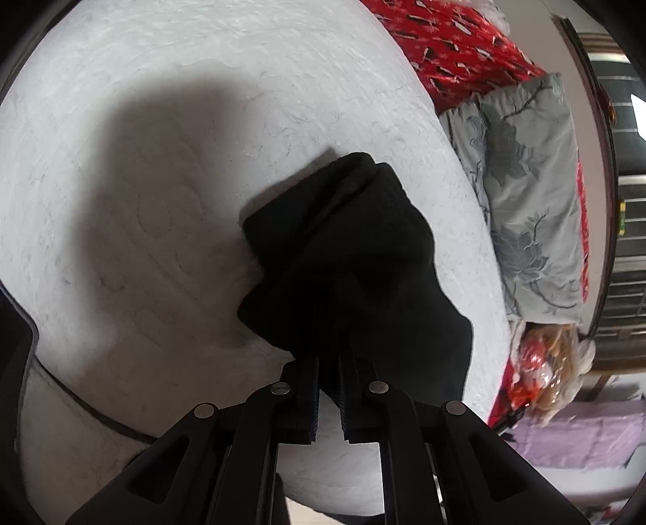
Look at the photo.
How far back from the lens is the black pants at (355, 258), in millimeters? Leave out the unit. -> 138
Quick one: pixel (225, 200) or pixel (317, 463), which is farther out from the camera? -> pixel (317, 463)
Given the white bed at (161, 120) and pixel (386, 372), return the one closer to the camera. -> white bed at (161, 120)
Would pixel (446, 82) be more than 200 millimetres from the camera in this shot? True or false? -> True.
I need the actual distance from the white bed at (161, 120) to the black pants at (355, 258), not the on-screen one. Give it in millimeters. Leave out the unit. -> 130
Can you tell how far pixel (353, 308) is from the camera, in millimeters? Leave out the unit. -> 134
